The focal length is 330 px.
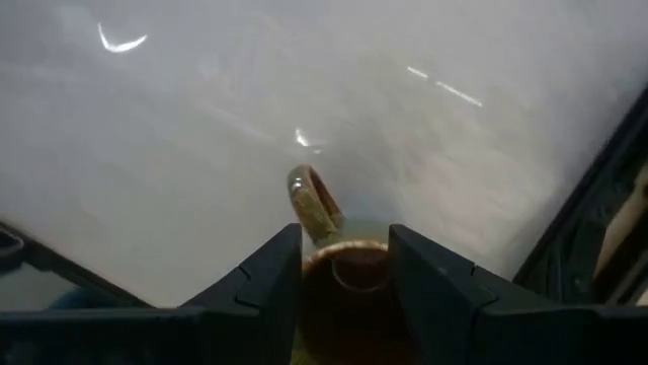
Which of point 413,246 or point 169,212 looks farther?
point 169,212

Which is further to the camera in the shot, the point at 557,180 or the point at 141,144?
the point at 141,144

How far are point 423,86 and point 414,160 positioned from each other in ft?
0.194

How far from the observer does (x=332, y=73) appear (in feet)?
0.876

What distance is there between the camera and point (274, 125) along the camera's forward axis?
27.8 centimetres

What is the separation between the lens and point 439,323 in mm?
75

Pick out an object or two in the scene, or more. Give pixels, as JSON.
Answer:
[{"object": "tan mug", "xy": [349, 266]}]

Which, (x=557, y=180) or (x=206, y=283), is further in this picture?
(x=206, y=283)

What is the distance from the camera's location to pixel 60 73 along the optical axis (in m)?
0.289

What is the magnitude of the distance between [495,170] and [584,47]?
0.110 meters

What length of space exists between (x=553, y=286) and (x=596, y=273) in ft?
0.139

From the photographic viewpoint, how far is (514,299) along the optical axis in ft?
0.204

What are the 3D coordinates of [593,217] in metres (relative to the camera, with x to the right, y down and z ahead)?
(0.206, 0.027, 0.248)

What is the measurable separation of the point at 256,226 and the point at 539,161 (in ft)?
0.789

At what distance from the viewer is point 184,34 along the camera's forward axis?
27.4cm

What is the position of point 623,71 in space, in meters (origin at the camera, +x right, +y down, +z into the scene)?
(0.224, -0.083, 0.244)

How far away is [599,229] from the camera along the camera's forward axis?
24.7cm

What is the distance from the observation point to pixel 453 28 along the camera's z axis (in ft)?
0.828
